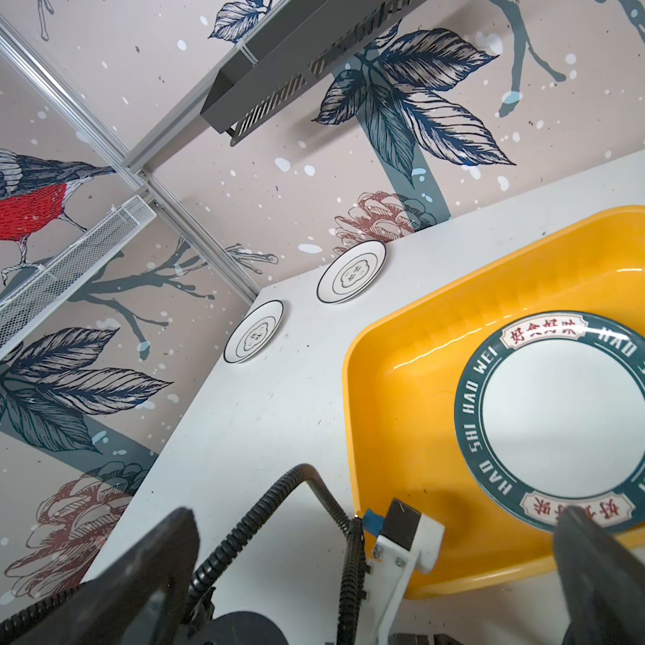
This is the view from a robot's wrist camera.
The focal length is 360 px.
I need the approach-axis distance from the fingertips to the lettered plate at x=573, y=420. In centimetres, please. Round it. Just the number.
19
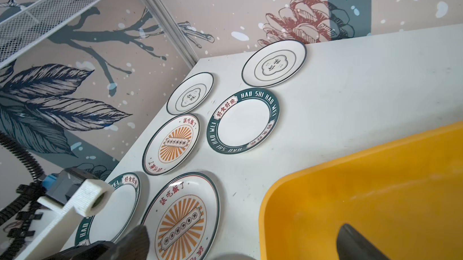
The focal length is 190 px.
I need the approach-axis distance from the fingertips to the yellow plastic bin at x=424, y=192. In centimetres, please. Round it. Just the number.
11
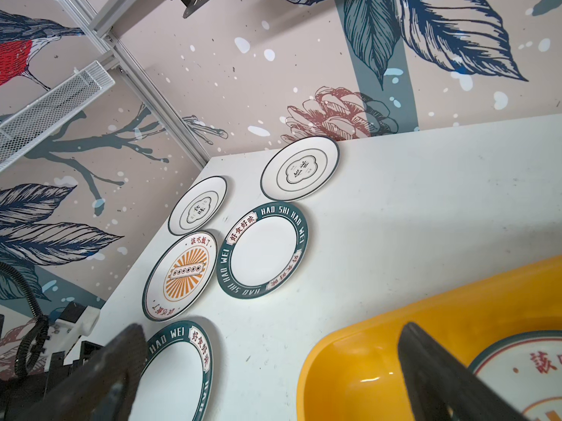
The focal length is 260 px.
I need the approach-axis distance from the fingertips to the rim-lettered plate at x=264, y=245. In centimetres, please. Round it. Just the number.
31
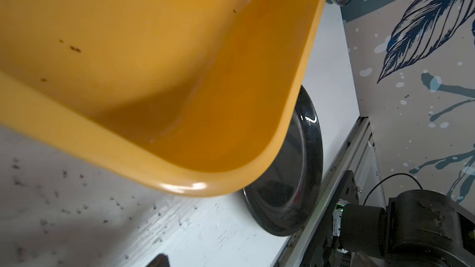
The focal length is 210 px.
I need the approach-axis distance from the fingertips to the plain black plate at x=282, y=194. In centimetres, please. Round it. Just the number.
11
